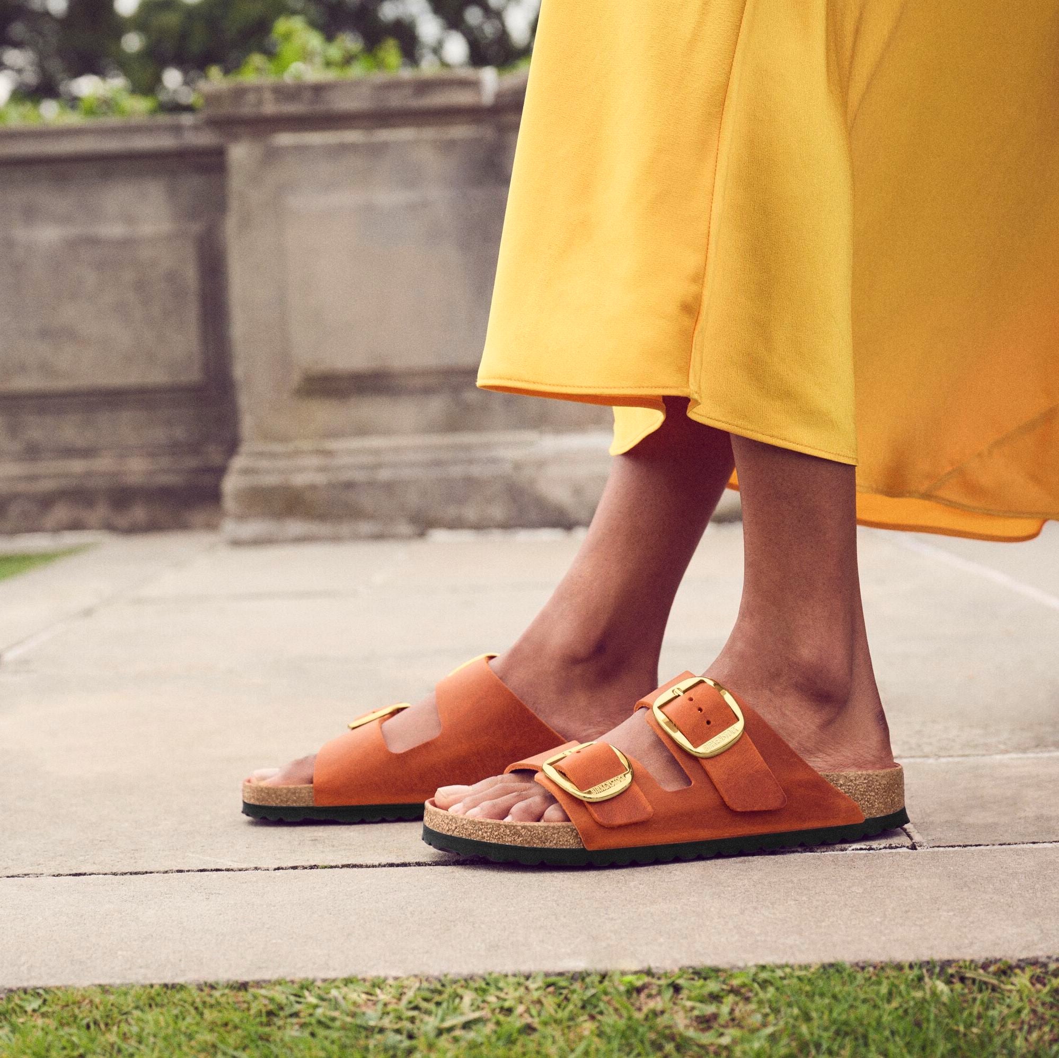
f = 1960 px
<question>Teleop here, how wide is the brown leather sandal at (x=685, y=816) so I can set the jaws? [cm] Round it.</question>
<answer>10</answer>
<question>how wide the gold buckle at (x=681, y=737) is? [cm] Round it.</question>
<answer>5</answer>
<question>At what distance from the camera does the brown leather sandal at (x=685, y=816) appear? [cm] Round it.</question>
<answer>104</answer>
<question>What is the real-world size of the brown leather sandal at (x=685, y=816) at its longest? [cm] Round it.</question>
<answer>25</answer>
